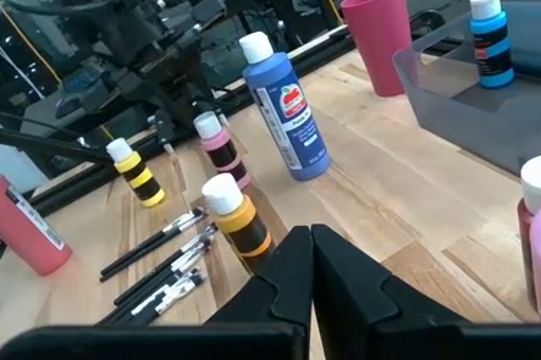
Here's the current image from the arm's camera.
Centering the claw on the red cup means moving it 100 millimetres to the right and 74 millimetres up.
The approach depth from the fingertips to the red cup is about 404 millimetres.
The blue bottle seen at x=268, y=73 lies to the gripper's left.
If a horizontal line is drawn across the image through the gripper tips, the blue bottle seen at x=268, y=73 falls above it.
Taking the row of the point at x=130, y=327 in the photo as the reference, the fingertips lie above it.
